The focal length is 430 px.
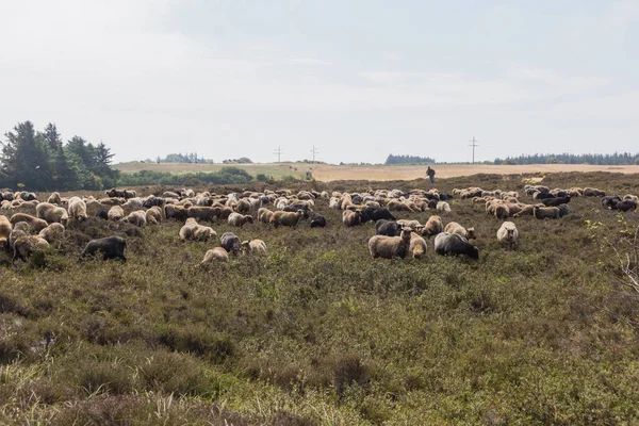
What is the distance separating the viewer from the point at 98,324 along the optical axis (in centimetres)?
821

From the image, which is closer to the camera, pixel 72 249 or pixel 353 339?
pixel 353 339

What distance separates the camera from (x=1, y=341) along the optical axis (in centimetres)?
646

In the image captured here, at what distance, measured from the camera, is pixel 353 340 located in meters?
8.83

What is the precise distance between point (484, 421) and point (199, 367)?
4.28 meters

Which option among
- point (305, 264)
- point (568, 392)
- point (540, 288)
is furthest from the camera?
point (305, 264)

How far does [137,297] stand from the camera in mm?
10188

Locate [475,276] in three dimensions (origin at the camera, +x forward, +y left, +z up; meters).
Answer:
(13.12, -4.79, -1.95)

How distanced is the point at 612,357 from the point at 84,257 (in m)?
13.5

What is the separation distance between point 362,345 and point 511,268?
306 inches

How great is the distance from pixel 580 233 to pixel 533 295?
838cm

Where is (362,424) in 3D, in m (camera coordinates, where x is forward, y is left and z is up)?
(5.48, -0.55, -2.71)

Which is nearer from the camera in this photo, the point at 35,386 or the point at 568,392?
the point at 35,386

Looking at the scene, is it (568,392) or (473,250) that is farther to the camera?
(473,250)

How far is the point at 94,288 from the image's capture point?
10.4 meters

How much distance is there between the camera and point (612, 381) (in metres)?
6.47

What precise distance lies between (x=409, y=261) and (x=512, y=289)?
3.80 m

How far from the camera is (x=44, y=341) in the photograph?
23.4ft

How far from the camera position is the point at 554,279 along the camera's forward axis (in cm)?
1287

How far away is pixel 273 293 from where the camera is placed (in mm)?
11703

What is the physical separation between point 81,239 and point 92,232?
125 centimetres

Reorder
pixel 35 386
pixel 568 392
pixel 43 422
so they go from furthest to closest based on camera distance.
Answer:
pixel 568 392, pixel 35 386, pixel 43 422

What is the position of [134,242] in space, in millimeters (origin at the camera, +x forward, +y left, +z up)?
(15984, 6911, -1095)
